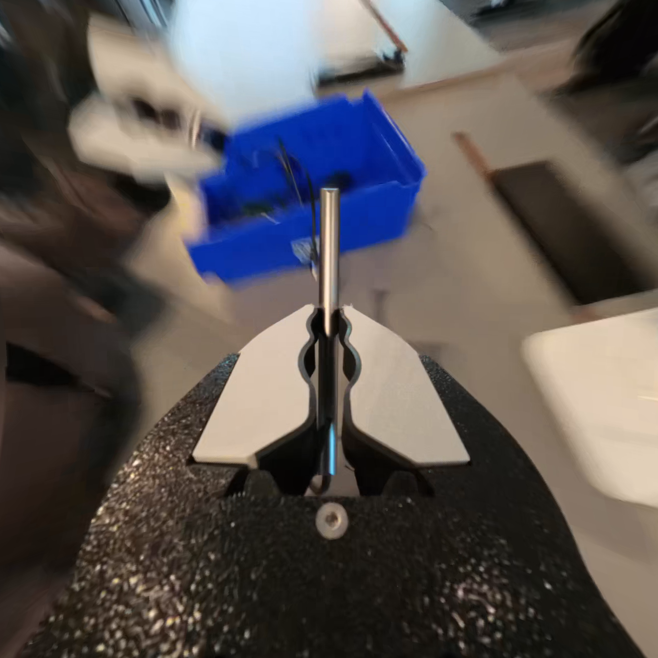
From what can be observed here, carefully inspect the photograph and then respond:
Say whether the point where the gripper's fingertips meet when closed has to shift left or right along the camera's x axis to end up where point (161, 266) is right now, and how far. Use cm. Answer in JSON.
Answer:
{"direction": "left", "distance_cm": 25.2}

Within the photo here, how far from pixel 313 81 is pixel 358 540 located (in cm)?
80.8

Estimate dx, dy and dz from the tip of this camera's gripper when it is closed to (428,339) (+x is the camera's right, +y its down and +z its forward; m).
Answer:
(0.118, 0.022, 0.186)

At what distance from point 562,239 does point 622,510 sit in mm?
319

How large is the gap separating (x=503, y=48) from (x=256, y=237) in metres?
2.92

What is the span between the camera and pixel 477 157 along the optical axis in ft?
1.53

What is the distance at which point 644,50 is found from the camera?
60.46 inches

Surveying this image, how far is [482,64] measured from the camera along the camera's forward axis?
1.881 ft

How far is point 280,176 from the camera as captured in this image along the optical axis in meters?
0.45

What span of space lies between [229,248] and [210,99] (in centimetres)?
52.1

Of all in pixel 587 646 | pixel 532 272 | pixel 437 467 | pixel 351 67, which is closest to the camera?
pixel 587 646

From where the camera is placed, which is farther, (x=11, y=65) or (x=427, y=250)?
(x=427, y=250)

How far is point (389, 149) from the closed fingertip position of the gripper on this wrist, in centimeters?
33.6

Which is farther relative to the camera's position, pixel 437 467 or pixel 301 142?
pixel 301 142

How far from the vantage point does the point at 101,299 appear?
0.39 metres

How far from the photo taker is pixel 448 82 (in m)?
0.56

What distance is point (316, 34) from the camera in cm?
71.1

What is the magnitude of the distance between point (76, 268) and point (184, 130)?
0.894 ft

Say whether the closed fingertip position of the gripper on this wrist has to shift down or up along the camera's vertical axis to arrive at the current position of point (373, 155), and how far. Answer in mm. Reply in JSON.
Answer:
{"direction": "up", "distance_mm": 262}

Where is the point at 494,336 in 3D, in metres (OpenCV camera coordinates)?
(0.195, 0.009, 0.326)

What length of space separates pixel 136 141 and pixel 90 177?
0.08 m

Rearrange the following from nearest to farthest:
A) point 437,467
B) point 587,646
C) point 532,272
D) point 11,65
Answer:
point 587,646
point 437,467
point 11,65
point 532,272

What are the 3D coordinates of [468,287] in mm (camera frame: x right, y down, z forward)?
(180, -53, 357)

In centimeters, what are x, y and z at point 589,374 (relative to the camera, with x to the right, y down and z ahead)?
(27.9, 4.9, 29.5)

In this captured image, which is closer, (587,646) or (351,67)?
(587,646)

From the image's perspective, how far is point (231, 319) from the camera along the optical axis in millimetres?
363

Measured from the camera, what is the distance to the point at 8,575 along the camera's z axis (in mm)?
230
